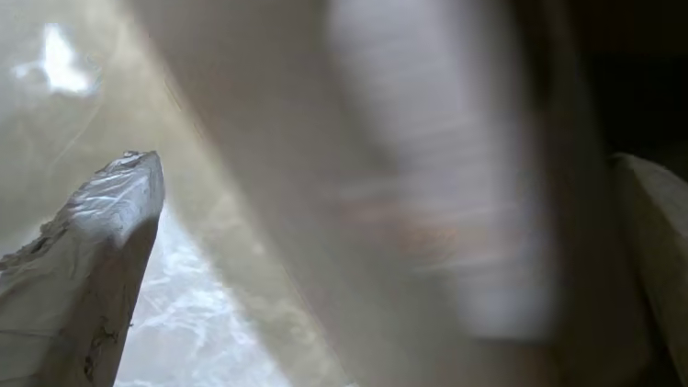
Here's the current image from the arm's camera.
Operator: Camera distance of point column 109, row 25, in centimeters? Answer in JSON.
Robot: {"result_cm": 42.3}
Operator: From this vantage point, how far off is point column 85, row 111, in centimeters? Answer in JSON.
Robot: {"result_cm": 43.1}
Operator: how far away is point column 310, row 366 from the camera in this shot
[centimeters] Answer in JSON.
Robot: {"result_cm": 58.2}
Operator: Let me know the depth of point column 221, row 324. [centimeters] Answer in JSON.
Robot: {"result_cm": 52.7}
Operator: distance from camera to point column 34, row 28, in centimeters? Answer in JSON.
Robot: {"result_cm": 40.4}
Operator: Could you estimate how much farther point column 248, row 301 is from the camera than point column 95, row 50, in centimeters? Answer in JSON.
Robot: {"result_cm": 10.9}
